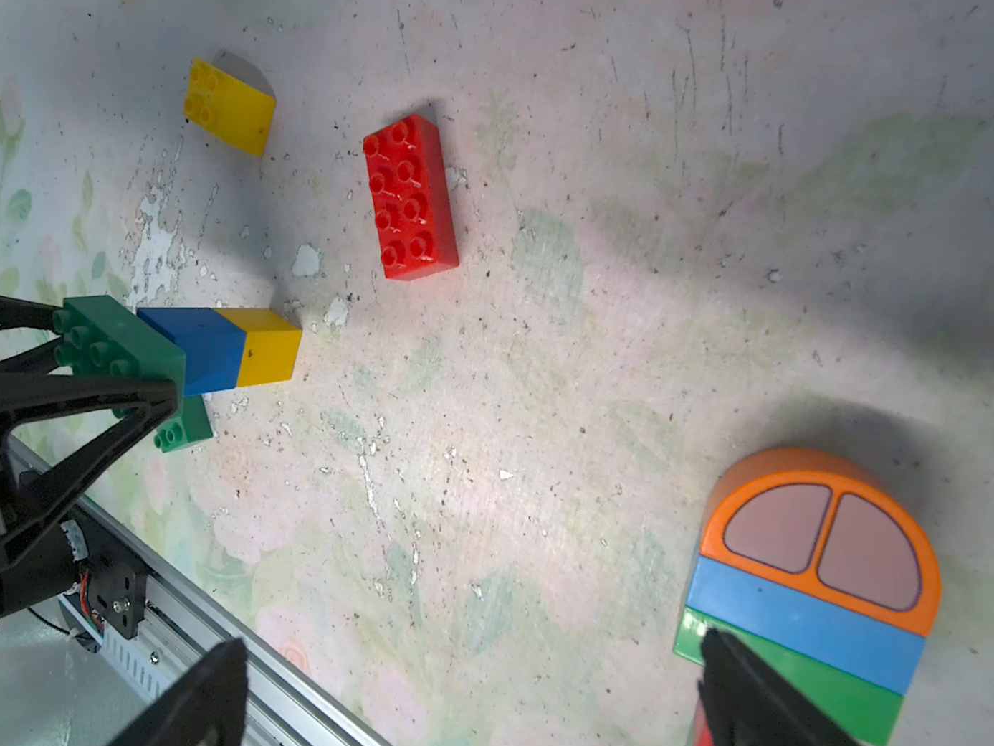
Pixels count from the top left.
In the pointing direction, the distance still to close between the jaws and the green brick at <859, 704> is 3.2 cm.
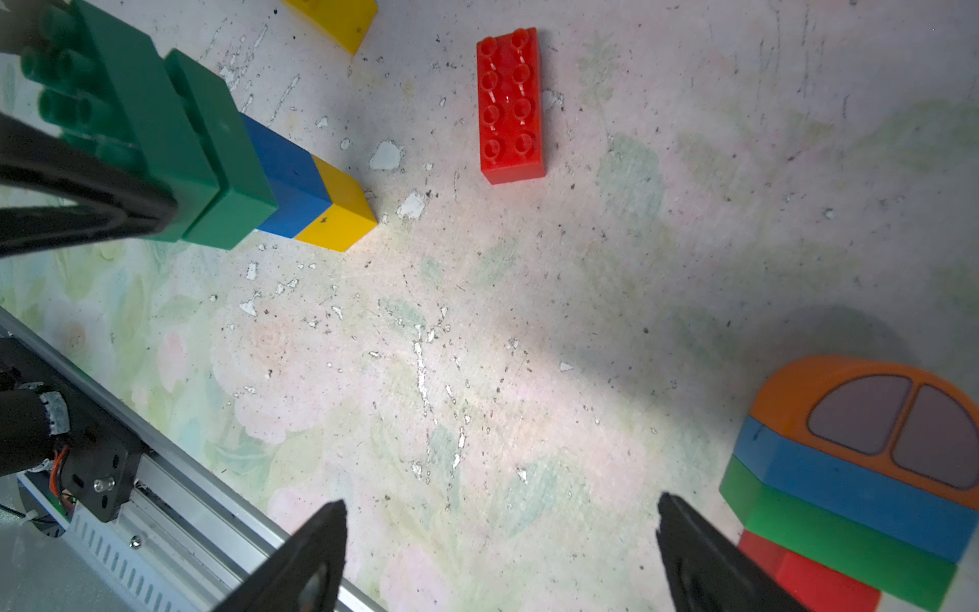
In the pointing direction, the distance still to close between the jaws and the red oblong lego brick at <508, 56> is 15.0 cm.
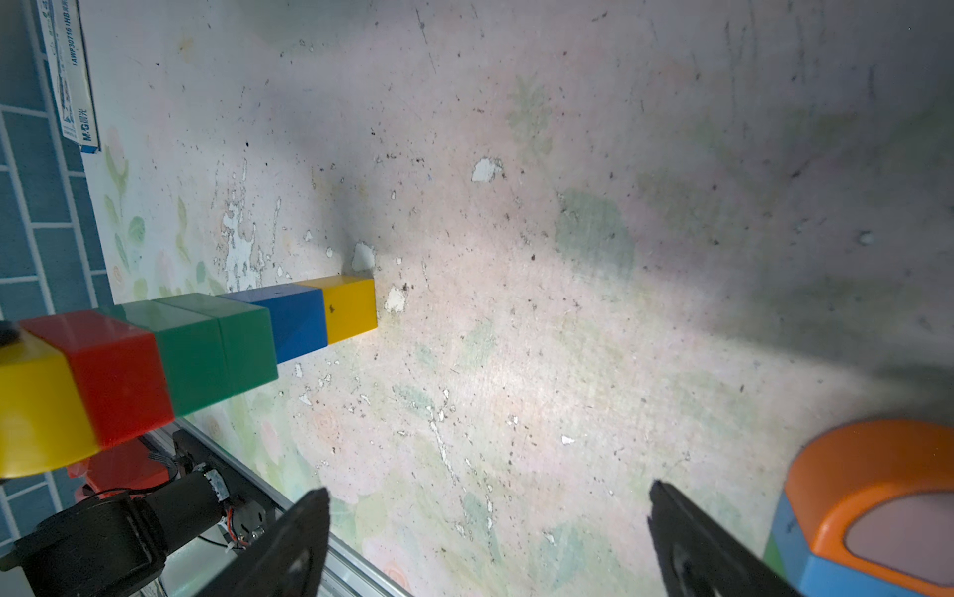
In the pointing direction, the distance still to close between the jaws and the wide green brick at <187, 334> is 4.4 cm.
